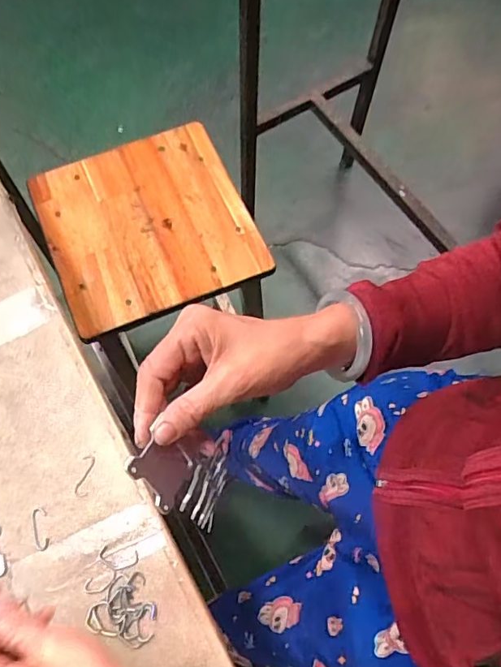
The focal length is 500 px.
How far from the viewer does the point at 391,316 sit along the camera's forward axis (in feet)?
1.12

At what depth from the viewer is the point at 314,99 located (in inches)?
51.65

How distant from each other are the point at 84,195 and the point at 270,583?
2.023ft

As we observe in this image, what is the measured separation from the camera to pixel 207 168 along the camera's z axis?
0.81 metres

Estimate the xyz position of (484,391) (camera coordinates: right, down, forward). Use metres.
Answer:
(0.207, 0.055, 0.443)

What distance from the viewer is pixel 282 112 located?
1.31 meters

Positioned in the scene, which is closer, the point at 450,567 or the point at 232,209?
the point at 450,567

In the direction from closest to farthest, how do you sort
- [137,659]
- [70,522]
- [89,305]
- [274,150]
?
1. [137,659]
2. [70,522]
3. [89,305]
4. [274,150]

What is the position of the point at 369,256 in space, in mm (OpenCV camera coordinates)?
(344, -209, 1505)

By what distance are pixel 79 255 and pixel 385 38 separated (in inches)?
48.81

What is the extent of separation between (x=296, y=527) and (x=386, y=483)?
75.4 centimetres

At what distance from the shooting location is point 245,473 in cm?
84.5

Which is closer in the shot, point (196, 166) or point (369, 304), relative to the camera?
point (369, 304)

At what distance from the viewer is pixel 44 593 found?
396 mm

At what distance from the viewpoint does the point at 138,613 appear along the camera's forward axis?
39.2cm

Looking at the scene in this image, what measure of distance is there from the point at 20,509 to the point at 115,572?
0.10 m

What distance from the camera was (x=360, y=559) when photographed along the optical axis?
1.649ft

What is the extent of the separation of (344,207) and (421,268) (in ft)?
3.73

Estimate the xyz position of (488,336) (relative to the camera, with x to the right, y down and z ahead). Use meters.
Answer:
(0.182, 0.006, 0.389)

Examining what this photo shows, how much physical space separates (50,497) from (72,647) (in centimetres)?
19.3

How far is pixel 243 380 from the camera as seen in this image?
28.3 centimetres

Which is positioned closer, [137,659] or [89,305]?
[137,659]

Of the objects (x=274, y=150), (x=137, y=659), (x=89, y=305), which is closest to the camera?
(x=137, y=659)
